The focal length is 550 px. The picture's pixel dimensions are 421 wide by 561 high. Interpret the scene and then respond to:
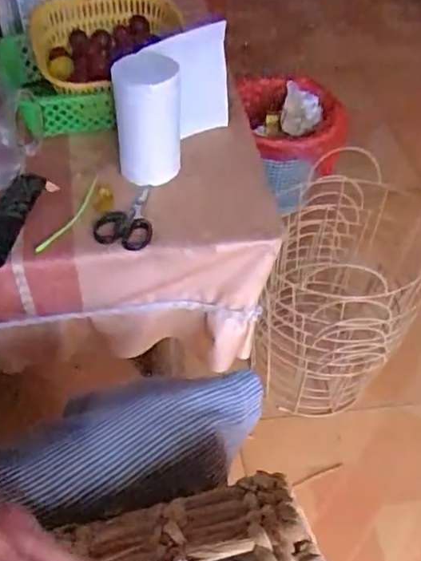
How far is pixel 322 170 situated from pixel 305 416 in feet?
1.346

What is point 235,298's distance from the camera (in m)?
0.692

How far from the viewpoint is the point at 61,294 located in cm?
64.4

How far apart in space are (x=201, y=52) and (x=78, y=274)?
29.2 cm

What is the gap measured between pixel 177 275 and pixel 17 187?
235 mm

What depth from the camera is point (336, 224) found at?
0.961 m

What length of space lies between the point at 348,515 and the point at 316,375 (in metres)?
0.222

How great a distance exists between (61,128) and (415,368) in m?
0.712

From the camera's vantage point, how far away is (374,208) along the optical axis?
3.018ft

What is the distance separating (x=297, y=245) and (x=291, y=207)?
0.245 ft

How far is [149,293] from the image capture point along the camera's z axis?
2.178 feet

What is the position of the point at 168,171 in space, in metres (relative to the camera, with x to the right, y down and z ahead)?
(-0.054, -0.130, 0.727)

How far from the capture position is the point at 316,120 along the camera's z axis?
1.244 meters

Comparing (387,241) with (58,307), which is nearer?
(58,307)

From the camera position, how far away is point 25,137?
28.07 inches

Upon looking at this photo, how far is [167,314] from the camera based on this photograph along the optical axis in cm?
69.2

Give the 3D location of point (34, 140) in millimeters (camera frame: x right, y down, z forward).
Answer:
(-223, -169, 725)

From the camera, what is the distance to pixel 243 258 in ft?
2.132

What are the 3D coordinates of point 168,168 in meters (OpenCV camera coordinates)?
(-0.054, -0.133, 0.725)
